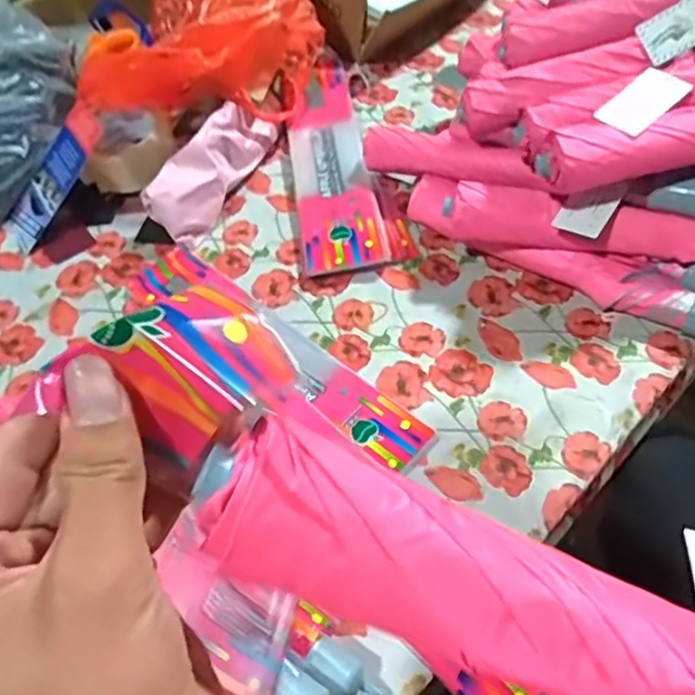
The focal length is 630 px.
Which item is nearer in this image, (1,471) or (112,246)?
(1,471)

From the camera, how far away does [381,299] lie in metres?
0.615

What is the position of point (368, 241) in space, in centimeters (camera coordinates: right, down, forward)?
(2.1, -10.7, 63.6)

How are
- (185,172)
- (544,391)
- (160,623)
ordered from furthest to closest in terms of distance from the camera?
(185,172) > (544,391) > (160,623)

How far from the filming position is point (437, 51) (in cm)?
86.3

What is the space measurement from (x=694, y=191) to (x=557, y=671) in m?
0.470

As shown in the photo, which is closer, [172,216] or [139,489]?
[139,489]

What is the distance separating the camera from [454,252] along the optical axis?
64.5 centimetres

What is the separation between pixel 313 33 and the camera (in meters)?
0.751

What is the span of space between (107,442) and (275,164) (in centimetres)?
62.1

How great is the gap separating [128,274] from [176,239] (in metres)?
0.062

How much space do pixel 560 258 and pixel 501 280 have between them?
0.192 feet

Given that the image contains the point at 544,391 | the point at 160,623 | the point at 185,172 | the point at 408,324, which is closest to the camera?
the point at 160,623

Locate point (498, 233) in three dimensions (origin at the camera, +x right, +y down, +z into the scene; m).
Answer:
(0.138, -0.104, 0.579)

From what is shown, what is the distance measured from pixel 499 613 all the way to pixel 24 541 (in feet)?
0.470

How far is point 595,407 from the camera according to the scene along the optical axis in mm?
525

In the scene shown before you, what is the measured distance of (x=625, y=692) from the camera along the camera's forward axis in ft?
0.668

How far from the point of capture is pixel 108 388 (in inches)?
7.52

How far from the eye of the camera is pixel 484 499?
48.6 cm

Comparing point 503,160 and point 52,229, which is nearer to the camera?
point 503,160

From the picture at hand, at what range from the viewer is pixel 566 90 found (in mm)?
552

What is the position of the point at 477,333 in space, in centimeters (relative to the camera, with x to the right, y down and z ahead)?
(12.0, -1.3, 58.4)
